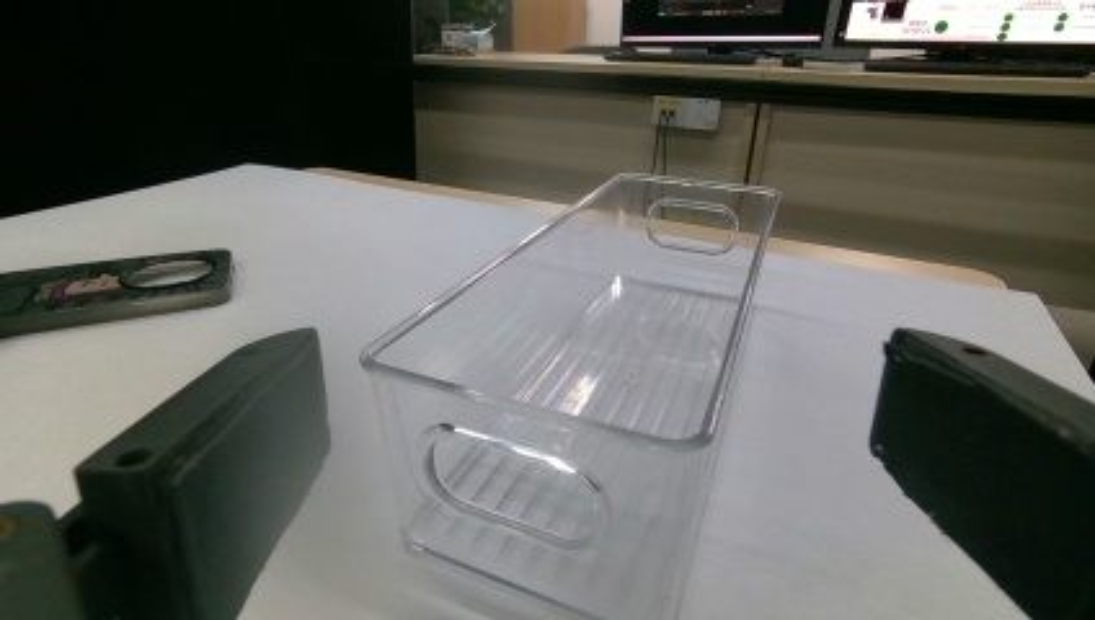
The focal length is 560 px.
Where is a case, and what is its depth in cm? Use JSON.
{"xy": [553, 378], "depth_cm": 28.2}
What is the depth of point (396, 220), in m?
0.501
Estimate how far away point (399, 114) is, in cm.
145.0
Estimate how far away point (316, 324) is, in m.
0.332
